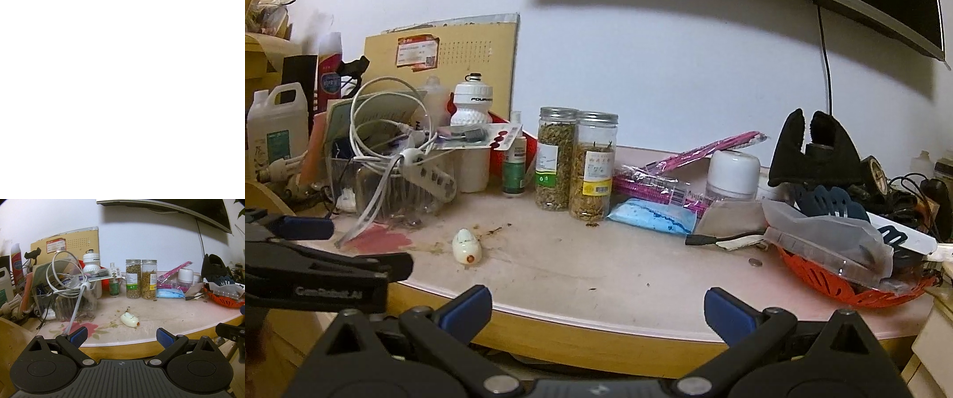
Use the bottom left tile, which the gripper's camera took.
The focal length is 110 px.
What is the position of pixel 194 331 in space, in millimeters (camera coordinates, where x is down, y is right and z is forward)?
(70, 171, 223)

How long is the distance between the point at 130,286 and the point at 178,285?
22.5 centimetres

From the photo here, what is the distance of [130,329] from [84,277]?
0.218 meters

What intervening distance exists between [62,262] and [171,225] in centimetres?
57.7

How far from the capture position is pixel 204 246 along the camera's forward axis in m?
0.526

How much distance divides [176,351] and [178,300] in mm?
377

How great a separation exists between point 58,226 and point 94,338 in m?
0.588

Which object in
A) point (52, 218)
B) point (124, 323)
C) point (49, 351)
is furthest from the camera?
point (52, 218)

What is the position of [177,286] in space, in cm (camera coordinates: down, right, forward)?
(-7.2, 24.9, 46.3)

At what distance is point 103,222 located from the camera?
46.4 cm

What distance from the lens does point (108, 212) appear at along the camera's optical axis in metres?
0.446

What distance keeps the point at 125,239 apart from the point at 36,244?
0.463 m

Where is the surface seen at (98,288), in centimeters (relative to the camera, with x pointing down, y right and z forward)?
(-5.2, -8.9, 43.9)

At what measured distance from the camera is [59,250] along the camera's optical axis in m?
0.452

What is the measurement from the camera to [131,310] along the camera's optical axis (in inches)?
13.38

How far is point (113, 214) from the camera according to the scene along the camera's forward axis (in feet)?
1.484

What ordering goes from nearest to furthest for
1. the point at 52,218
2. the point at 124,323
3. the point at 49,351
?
the point at 49,351 → the point at 124,323 → the point at 52,218

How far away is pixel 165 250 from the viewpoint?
537mm

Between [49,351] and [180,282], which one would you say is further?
[180,282]

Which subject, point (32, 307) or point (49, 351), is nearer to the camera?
point (49, 351)

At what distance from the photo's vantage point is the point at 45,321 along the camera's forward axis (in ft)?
0.925

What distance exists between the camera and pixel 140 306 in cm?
36.7

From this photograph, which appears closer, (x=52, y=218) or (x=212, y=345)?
(x=212, y=345)
